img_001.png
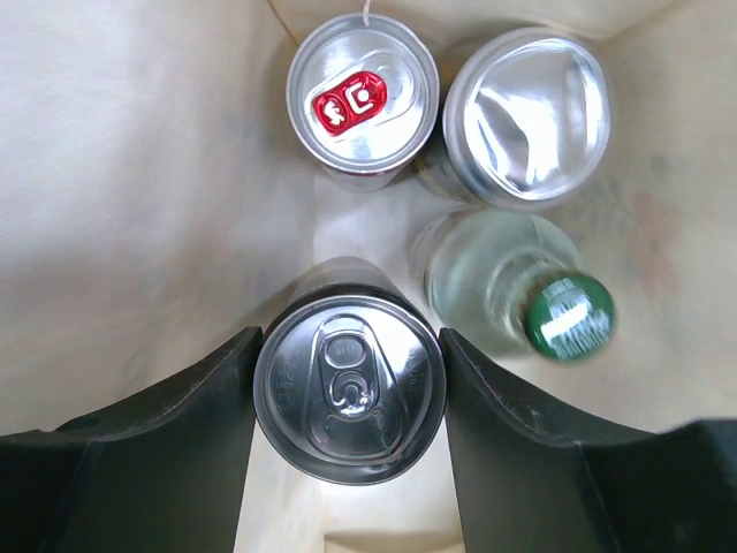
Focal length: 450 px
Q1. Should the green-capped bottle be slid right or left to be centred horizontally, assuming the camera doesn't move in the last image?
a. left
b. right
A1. a.

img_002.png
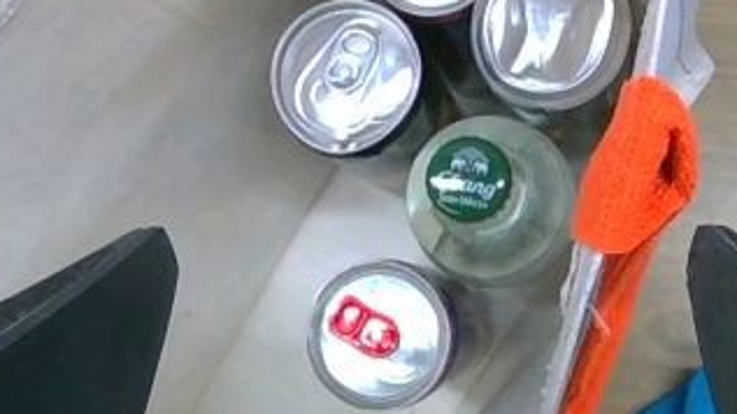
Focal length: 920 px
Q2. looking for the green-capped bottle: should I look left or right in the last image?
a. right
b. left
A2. a.

